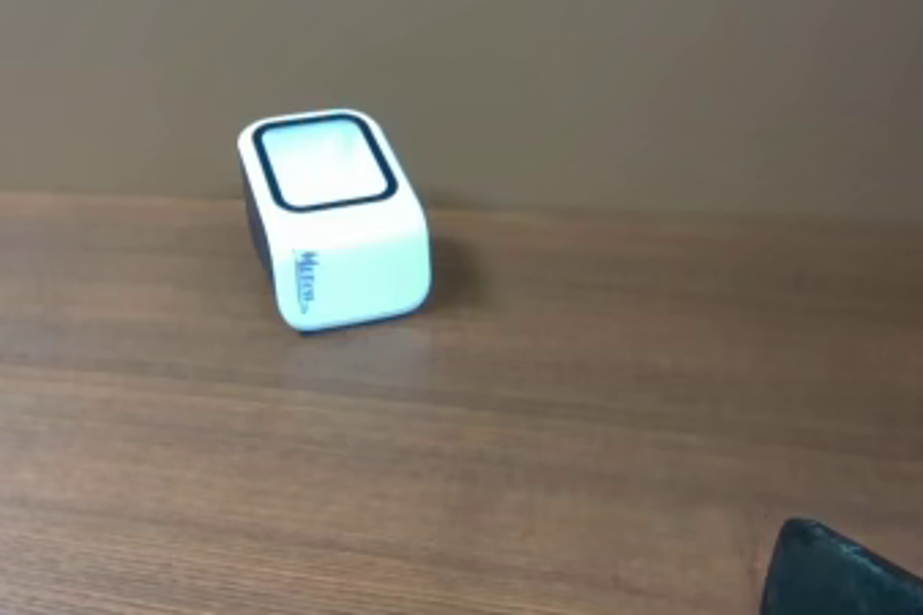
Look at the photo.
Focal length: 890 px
> What advance is still needed to bring the fingertips level with the white barcode scanner in centimetres?
37.0 centimeters
